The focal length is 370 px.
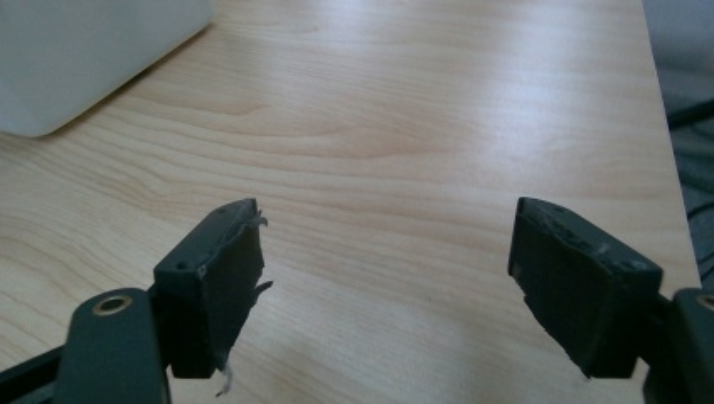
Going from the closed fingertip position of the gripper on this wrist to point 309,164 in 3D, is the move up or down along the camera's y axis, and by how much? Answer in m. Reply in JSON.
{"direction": "up", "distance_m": 0.024}

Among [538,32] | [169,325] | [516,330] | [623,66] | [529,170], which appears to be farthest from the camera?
[538,32]

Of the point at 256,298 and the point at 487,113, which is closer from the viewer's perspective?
the point at 256,298

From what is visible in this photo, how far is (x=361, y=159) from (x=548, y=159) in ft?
0.276

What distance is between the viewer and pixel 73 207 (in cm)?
15.6

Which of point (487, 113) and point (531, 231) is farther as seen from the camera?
point (487, 113)

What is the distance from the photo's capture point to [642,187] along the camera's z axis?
0.150 m

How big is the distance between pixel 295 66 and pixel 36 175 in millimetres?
145

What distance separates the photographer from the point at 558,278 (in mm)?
78

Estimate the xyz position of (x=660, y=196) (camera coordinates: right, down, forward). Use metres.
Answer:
(0.124, -0.002, 0.147)

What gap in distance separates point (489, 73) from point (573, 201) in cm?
10.1

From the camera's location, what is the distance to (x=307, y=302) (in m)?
0.123

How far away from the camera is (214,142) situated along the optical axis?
0.596 feet

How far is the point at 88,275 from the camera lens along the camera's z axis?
133 mm

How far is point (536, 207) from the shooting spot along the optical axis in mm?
87

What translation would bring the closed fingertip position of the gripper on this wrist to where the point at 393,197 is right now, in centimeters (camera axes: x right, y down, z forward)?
(0.6, -0.8, 4.0)

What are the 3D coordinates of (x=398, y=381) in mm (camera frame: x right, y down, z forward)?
(12, 52, 105)

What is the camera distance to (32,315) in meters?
0.123

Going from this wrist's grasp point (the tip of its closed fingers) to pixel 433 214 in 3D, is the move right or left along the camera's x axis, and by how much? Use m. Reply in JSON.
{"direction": "right", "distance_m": 0.022}

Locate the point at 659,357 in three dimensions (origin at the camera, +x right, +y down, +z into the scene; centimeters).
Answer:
(5.2, 2.7, 6.3)

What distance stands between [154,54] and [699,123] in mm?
1406

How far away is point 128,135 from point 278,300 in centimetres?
13.0

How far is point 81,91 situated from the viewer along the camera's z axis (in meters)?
0.191

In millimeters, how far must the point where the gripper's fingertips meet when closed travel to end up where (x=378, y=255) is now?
25

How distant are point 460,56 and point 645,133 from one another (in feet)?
0.355

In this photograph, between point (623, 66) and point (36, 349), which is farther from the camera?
point (623, 66)

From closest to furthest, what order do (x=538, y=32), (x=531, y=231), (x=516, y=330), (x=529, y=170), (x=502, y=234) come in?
(x=531, y=231)
(x=516, y=330)
(x=502, y=234)
(x=529, y=170)
(x=538, y=32)
